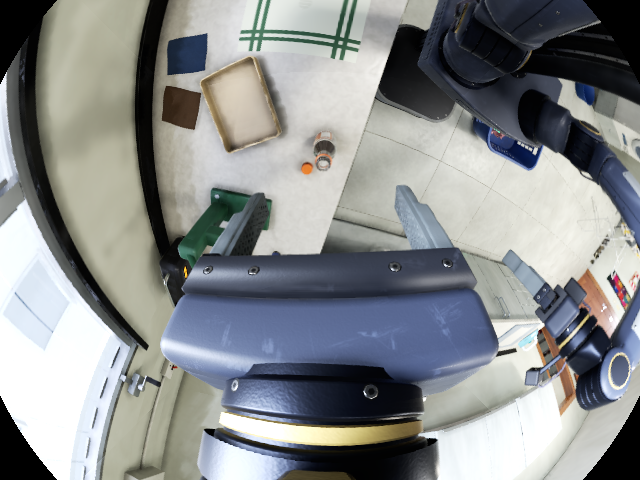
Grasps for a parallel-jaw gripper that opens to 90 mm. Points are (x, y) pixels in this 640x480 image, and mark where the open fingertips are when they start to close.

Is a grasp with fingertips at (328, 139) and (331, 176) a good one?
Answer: Yes

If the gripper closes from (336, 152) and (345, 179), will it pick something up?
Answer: No

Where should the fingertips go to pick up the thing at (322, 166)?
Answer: [[310, 157], [337, 160]]

